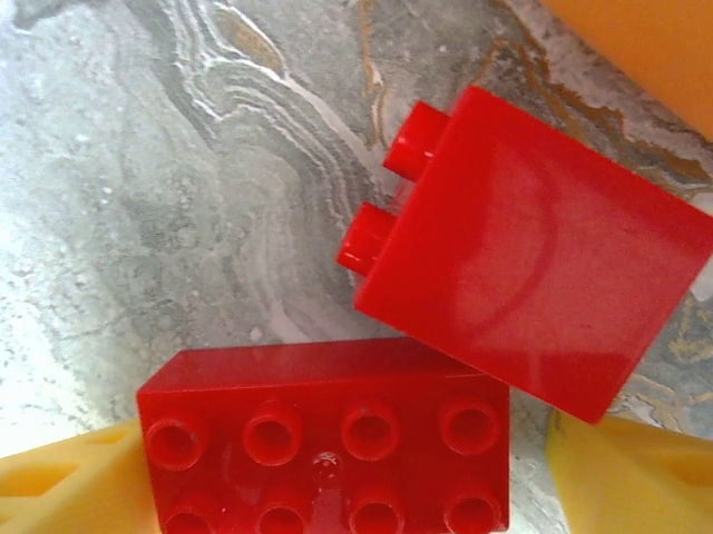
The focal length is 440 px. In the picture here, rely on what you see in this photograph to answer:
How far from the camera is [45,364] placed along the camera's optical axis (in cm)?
9.3

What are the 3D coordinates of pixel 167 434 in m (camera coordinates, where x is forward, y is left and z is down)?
(0.075, 0.033, 0.029)

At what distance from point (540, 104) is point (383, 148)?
0.100ft

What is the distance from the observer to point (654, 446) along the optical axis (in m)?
0.07

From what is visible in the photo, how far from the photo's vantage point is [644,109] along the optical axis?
8.1 cm

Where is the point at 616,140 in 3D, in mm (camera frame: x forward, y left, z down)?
(82, -49, -24)

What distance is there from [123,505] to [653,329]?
0.09 m

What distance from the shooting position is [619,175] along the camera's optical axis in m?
0.05

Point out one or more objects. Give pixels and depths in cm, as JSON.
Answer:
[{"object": "flat red brick", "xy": [322, 439], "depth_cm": 7.4}]

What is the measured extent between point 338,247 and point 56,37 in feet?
0.21

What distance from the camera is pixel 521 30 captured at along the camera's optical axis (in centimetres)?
7.9

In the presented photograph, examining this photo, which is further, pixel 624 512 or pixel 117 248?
pixel 117 248

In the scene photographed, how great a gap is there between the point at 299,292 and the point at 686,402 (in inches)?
3.39

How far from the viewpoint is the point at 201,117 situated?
0.271ft

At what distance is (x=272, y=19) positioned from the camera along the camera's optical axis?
79 mm

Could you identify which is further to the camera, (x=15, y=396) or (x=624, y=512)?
(x=15, y=396)

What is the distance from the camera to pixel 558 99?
8.1cm
